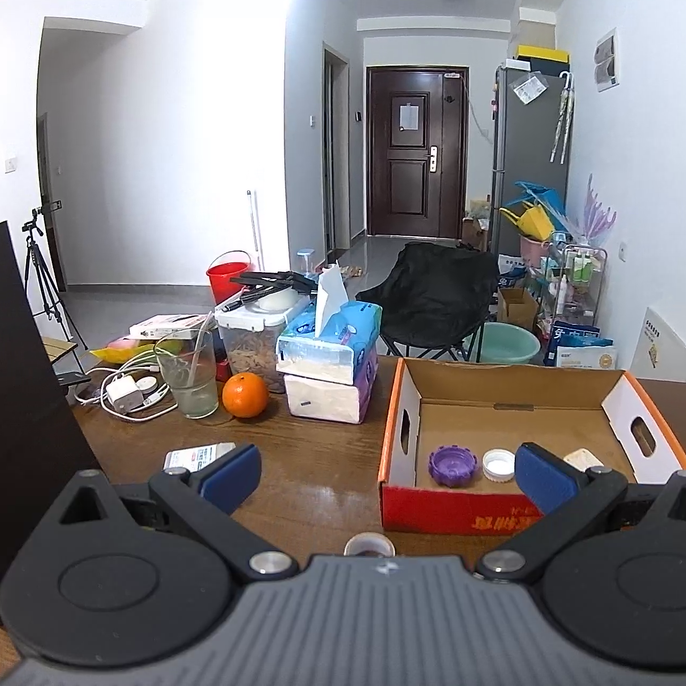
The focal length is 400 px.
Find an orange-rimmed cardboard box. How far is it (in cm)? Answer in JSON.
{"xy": [478, 407], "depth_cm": 54.2}
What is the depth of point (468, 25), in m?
3.176
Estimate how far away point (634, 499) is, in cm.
7.9
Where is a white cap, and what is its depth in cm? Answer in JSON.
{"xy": [499, 463], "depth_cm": 42.5}
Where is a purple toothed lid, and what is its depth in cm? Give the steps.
Position in the image: (451, 465)
Edges: (429, 459), (474, 472)
Apparent span = √((474 − 429)² + (472 − 459)²) = 47 px
Physical span ≈ 5.2 cm
Depth = focal length × physical span ÷ apparent span = 400 × 5.2 ÷ 47 = 44.3 cm
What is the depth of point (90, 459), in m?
0.352
